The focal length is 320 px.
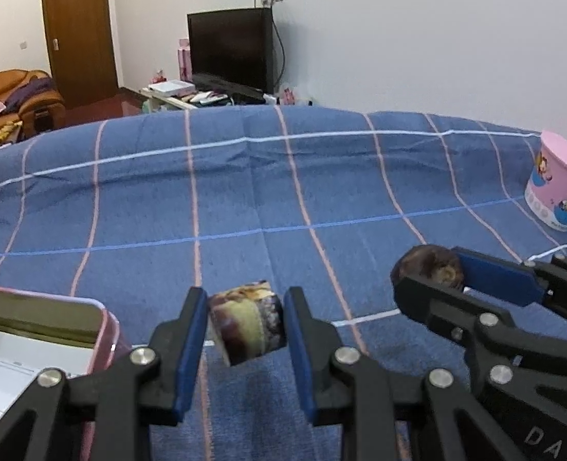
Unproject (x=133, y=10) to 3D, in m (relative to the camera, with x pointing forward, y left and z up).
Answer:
(2.512, 1.567, 2.409)

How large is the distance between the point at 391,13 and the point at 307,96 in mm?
619

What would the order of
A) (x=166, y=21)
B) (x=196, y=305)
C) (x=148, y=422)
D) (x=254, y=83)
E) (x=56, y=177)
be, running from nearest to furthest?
(x=148, y=422) < (x=196, y=305) < (x=56, y=177) < (x=254, y=83) < (x=166, y=21)

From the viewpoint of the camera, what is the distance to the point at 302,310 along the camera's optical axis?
0.105m

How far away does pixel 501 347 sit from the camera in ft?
0.240

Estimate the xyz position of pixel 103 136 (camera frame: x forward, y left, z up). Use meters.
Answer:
(0.254, 0.170, 0.089)

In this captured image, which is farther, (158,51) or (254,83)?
(158,51)

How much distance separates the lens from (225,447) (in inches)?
4.64

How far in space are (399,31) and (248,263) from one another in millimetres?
1147

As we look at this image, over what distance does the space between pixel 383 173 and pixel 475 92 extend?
0.875 meters

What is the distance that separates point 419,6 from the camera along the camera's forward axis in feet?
2.715

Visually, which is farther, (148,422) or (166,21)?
(166,21)

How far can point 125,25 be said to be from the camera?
2.817 metres

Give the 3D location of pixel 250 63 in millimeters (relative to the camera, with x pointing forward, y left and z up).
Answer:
(1429, 152, 849)

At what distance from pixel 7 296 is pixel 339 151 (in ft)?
0.933

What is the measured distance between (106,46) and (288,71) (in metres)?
3.259

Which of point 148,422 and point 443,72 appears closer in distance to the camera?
point 148,422

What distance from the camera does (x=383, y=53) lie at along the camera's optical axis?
40.84 inches

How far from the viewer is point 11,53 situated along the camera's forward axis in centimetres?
217.5

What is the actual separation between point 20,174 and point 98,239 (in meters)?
0.132

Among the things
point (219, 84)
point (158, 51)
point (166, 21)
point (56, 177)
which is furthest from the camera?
point (158, 51)

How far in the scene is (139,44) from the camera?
270.5cm

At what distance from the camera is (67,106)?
3124 millimetres
